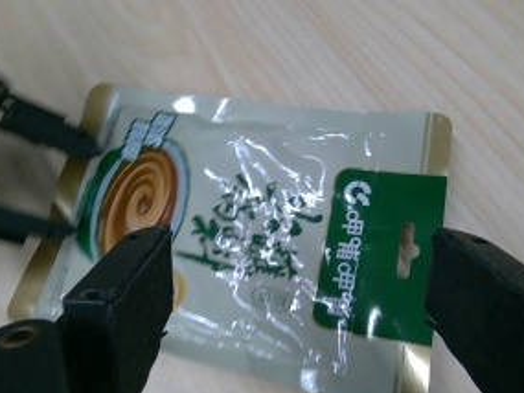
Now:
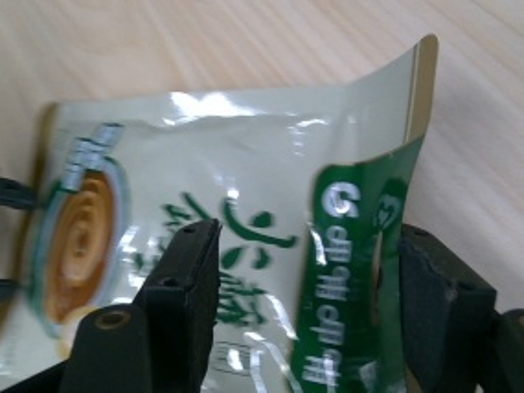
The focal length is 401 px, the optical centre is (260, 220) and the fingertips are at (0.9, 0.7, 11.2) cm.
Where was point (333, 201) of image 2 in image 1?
[351, 193]
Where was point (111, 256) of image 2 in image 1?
[173, 215]
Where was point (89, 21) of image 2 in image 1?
[143, 29]
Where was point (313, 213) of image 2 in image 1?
[335, 200]
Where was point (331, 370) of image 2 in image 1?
[348, 304]
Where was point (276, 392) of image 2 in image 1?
[304, 321]
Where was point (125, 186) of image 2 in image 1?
[187, 163]
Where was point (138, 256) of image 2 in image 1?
[199, 218]
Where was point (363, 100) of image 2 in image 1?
[377, 128]
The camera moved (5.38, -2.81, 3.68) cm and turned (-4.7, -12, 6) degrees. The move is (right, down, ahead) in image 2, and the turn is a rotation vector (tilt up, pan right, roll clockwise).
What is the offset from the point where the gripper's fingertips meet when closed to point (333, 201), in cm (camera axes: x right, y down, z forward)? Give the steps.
Same point in image 1: (351, 193)
Lens distortion: small
With the camera's turn undone = (351, 193) rotated by (4.7, 12, -6) degrees = (441, 142)
Parallax in x = 441 - 333 = 108 px
Pixels from centre = 441 - 260 = 181 px
Depth = (focal length * move right - pixels from centre * move ahead) / parallax = (401 * 5.38 - 181 * 3.68) / 108 = (2157.38 - 666.08) / 108 = 1491.3 / 108 = 13.8 cm
Right of the camera = (x - centre x) * depth / focal length = (333 - 260) * 13.8 / 401 = 2.5 cm
Down from the camera = (y - centre y) * depth / focal length = (201 - 220) * 13.8 / 401 = -0.7 cm
From the fingertips = (right, down, depth) - fingertips = (2.5, -0.7, 13.8) - (0.9, 0.7, 11.2) = (1.6, -1.4, 2.6) cm
Between the fingers? no
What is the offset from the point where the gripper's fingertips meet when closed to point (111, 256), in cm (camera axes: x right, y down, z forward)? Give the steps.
Same point in image 1: (173, 215)
Lens distortion: small
With the camera's turn undone = (173, 215) rotated by (4.7, 12, -6) degrees = (256, 187)
Parallax in x = 256 - 111 = 145 px
Pixels from centre = 256 - 260 = -4 px
Depth = (focal length * move right - pixels from centre * move ahead) / parallax = (401 * 5.38 - (-4) * 3.68) / 145 = (2157.38 - (-14.72)) / 145 = 2172.1 / 145 = 15.0 cm
Right of the camera = (x - centre x) * depth / focal length = (111 - 260) * 15.0 / 401 = -5.6 cm
Down from the camera = (y - centre y) * depth / focal length = (256 - 220) * 15.0 / 401 = 1.3 cm
From the fingertips = (right, down, depth) - fingertips = (-5.6, 1.3, 15.0) - (0.9, 0.7, 11.2) = (-6.5, 0.6, 3.8) cm
Between the fingers? no
